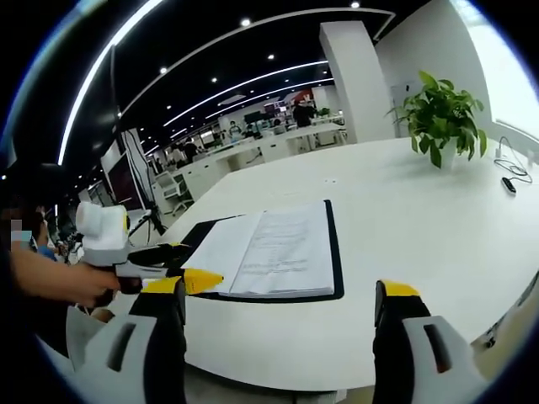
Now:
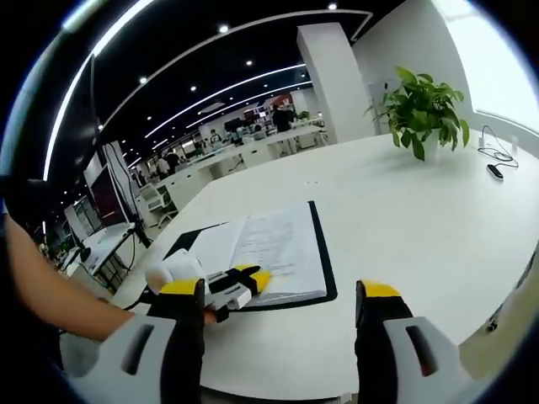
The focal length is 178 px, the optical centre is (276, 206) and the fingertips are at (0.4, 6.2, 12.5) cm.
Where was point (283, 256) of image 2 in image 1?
[296, 251]
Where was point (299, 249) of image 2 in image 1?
[311, 246]
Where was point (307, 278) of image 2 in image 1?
[317, 275]
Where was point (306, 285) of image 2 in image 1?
[315, 282]
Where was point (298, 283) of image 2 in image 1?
[308, 279]
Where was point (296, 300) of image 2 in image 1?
[304, 295]
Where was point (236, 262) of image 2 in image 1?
[249, 254]
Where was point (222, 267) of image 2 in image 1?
[236, 258]
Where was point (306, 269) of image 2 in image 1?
[316, 266]
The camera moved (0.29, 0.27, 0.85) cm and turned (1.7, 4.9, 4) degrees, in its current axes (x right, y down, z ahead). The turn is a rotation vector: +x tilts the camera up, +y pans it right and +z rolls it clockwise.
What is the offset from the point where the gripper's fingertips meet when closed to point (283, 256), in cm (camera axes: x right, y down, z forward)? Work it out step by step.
Match in image 1: (296, 251)
Lens distortion: small
Corrected for the turn = (296, 251) rotated by (-1.7, -4.9, -4) degrees = (284, 255)
Shift in x = 284 - 283 = 1 px, too small to triangulate
Estimated depth ~ 32.7 cm
Right of the camera = (x - centre x) * depth / focal length = (283 - 276) * 32.7 / 178 = 1.3 cm
Down from the camera = (y - centre y) * depth / focal length = (256 - 206) * 32.7 / 178 = 9.2 cm
From the fingertips = (right, down, depth) - fingertips = (1.3, 9.2, 32.7) - (0.4, 6.2, 12.5) = (0.9, 3.0, 20.2) cm
If I closed now, would that point be between the fingertips? no
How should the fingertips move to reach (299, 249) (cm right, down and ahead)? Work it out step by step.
Match in image 1: (311, 246)
Lens distortion: small
Corrected for the turn = (311, 246) rotated by (-1.7, -4.9, -4) degrees = (298, 249)
Shift in x = 298 - 299 = -1 px, too small to triangulate
Estimated depth ~ 33.2 cm
Right of the camera ~ 4.4 cm
Down from the camera ~ 8.2 cm
From the fingertips = (right, down, depth) - fingertips = (4.4, 8.2, 33.2) - (0.4, 6.2, 12.5) = (4.0, 2.0, 20.7) cm
If I closed now, would that point be between the fingertips? no
